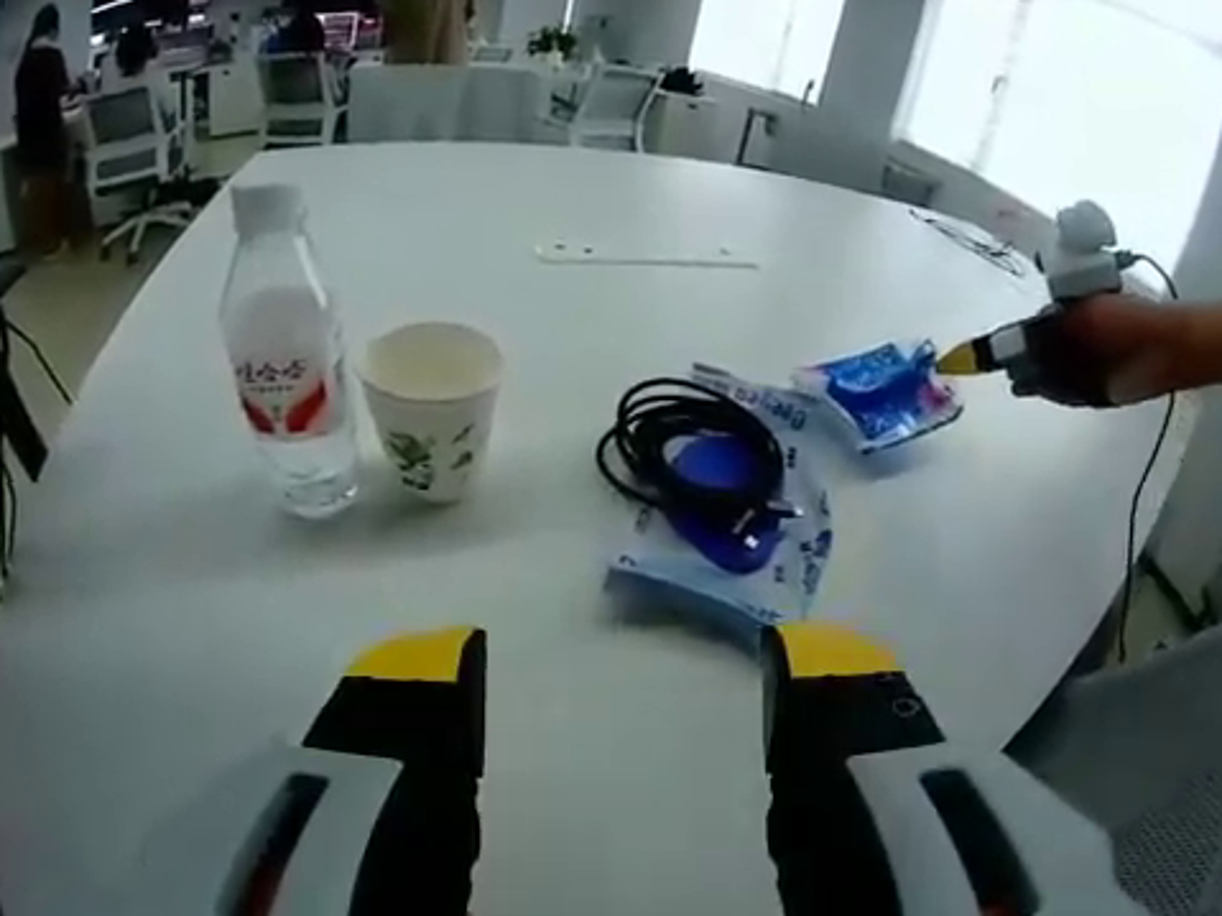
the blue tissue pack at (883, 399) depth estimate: 38.8 centimetres
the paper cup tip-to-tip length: 9.3 centimetres
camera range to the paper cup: 27.3 centimetres
